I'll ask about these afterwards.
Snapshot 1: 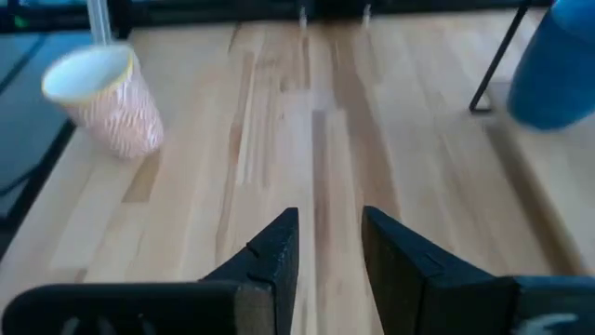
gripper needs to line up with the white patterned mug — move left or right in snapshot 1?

Left

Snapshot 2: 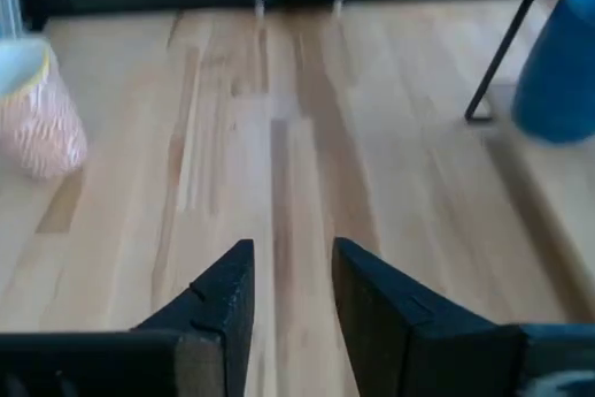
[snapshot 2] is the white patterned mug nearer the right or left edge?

Left

